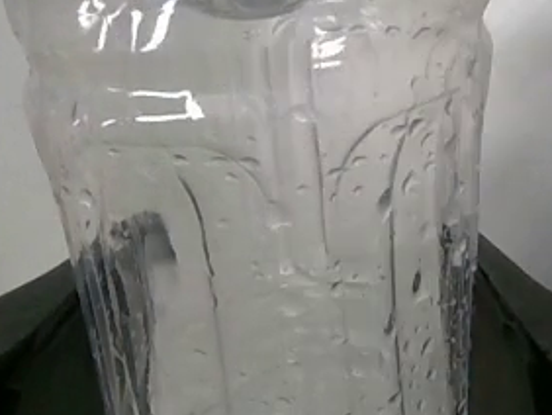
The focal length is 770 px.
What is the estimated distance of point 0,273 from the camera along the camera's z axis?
330mm

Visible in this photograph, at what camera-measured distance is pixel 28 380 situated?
8.5 centimetres

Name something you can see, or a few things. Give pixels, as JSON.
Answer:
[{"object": "clear bottle", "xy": [267, 155]}]

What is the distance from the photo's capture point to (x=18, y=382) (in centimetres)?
8.3

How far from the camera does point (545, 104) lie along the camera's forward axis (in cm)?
22.0

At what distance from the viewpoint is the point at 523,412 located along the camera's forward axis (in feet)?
0.263

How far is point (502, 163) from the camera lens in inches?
8.98
